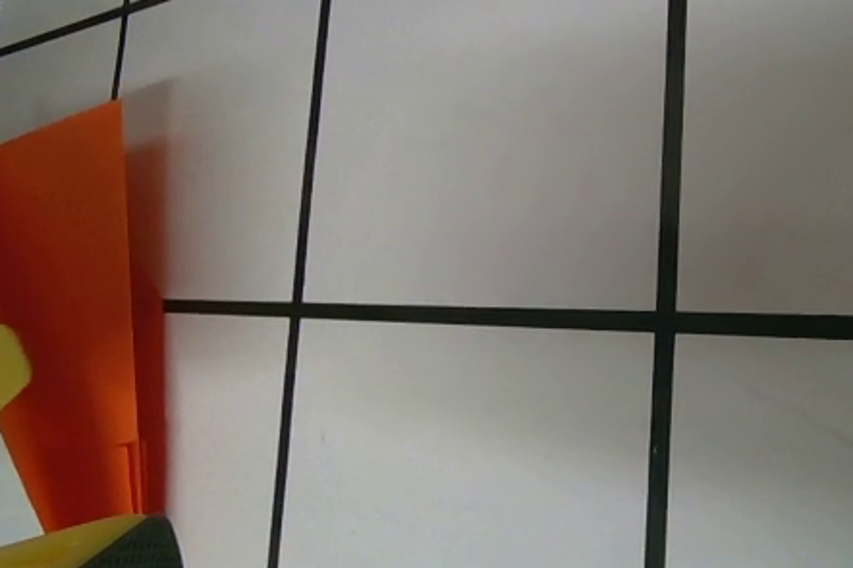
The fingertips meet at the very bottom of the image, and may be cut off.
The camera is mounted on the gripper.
1. Which direction and how far sideways to align the fingertips with the paper plane near (55, 319)? [inches]
left: 5.8 inches
2. How far does the arm still need to advance before the fingertips are even with the paper plane near (55, 319)? [inches]
about 5.2 inches
